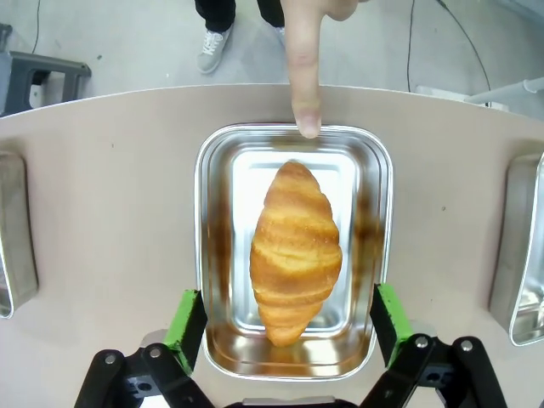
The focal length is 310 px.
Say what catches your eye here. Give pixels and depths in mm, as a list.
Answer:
- container (211, 212): 218 mm
- bread (294, 251): 206 mm

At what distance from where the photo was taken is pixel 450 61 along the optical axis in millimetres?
1025

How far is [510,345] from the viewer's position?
26.0cm

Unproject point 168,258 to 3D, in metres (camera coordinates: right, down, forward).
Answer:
(-0.092, 0.043, 0.260)

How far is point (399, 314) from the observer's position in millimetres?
118

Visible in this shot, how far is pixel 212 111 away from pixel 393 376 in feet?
0.73

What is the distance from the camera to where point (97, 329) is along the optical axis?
0.28 meters

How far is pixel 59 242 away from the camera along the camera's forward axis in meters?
0.27

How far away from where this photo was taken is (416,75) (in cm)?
105.1

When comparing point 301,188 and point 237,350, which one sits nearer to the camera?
point 301,188

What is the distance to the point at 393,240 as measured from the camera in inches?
9.79

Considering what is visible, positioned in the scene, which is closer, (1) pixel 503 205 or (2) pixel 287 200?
(2) pixel 287 200

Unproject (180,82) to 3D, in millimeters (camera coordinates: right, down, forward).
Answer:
(-370, -517, 1125)

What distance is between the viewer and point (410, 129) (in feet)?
0.77

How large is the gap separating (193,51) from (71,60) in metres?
0.64

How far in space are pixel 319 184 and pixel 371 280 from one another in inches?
3.37

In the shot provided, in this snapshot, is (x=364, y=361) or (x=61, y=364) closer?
(x=364, y=361)

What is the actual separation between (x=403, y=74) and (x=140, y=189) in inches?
45.14
